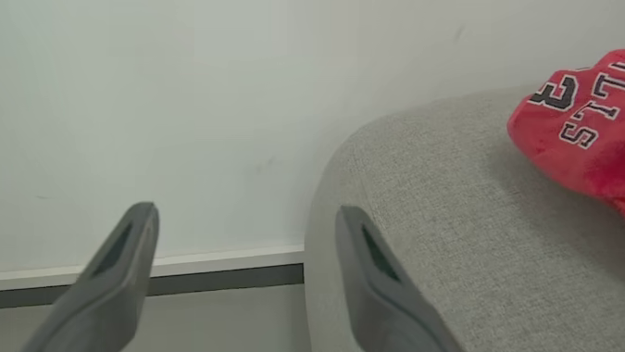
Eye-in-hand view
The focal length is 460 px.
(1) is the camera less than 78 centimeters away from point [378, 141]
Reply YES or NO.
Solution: YES
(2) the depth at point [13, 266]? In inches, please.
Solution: roughly 23.5 inches
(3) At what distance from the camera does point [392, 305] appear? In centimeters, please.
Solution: roughly 8.0 centimeters
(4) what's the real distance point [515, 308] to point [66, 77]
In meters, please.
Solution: roughly 0.474 meters
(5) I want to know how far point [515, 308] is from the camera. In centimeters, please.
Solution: roughly 20.3 centimeters
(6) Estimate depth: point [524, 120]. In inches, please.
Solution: roughly 9.5 inches
